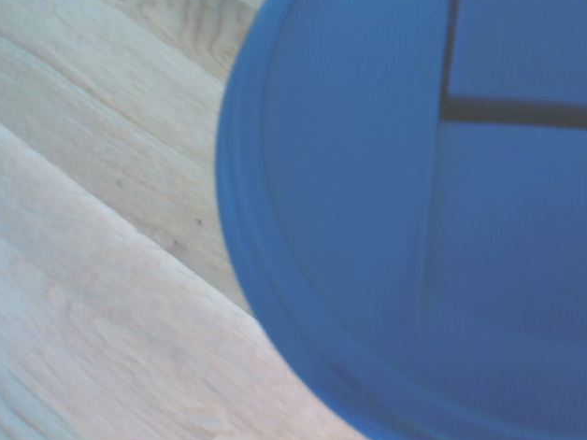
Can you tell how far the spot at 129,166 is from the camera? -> 13.2 inches.
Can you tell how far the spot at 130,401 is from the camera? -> 12.0 inches.
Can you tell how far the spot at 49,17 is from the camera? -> 14.3 inches.
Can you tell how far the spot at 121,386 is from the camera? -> 12.1 inches.
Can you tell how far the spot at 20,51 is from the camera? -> 14.2 inches.
